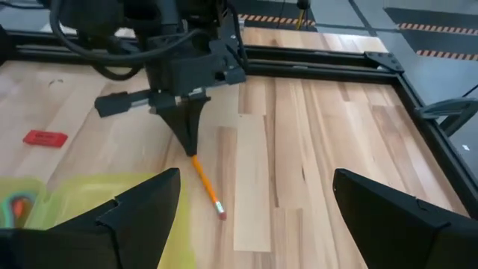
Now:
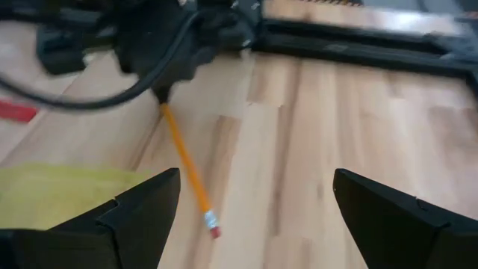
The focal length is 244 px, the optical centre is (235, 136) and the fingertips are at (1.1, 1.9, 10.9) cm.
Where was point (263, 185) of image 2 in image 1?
[261, 173]
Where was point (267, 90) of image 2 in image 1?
[252, 103]
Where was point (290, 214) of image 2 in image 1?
[284, 192]
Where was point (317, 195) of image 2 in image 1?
[302, 176]
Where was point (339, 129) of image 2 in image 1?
[310, 129]
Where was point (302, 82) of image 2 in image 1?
[277, 96]
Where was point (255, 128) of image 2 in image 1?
[248, 133]
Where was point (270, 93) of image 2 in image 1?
[255, 106]
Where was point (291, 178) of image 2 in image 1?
[281, 166]
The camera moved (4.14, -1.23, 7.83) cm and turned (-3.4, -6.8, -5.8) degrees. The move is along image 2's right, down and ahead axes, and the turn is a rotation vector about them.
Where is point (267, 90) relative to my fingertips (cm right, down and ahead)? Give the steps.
Match in image 1: (252, 103)
Lens distortion: small
Without the rotation = (252, 103) rotated by (3.4, 6.8, 5.8) degrees = (286, 91)
Disparity in x = 286 - 267 = 19 px
Pixels from centre = 286 - 235 = 51 px
Depth = (focal length * move right - pixels from centre * move ahead) / disparity = (244 * 4.14 - 51 * 7.83) / 19 = (1010.16 - 399.33) / 19 = 610.83 / 19 = 32.1 cm
Right of the camera = (x - centre x) * depth / focal length = (267 - 235) * 32.1 / 244 = 4.2 cm
Down from the camera = (y - centre y) * depth / focal length = (90 - 136) * 32.1 / 244 = -6.1 cm
Offset = (right, down, depth) - fingertips = (4.2, -6.1, 32.1) - (1.1, 1.9, 10.9) = (3.1, -8.0, 21.2) cm
Is that point where the fingertips would close? no
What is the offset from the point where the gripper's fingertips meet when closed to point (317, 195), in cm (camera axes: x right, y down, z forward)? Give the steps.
Match in image 1: (302, 176)
Lens distortion: small
Without the rotation = (302, 176) rotated by (3.4, 6.8, 5.8) degrees = (330, 171)
Disparity in y = 171 - 195 = -24 px
Pixels from centre = 171 - 136 = 35 px
Depth = (focal length * move down - pixels from centre * move ahead) / disparity = (244 * (-1.23) - 35 * 7.83) / (-24) = (-300.12 - 274.05) / (-24) = -574.17 / (-24) = 23.9 cm
Right of the camera = (x - centre x) * depth / focal length = (317 - 235) * 23.9 / 244 = 8.0 cm
Down from the camera = (y - centre y) * depth / focal length = (195 - 136) * 23.9 / 244 = 5.8 cm
Offset = (right, down, depth) - fingertips = (8.0, 5.8, 23.9) - (1.1, 1.9, 10.9) = (6.9, 3.9, 13.0) cm
Is that point where the fingertips would close? no
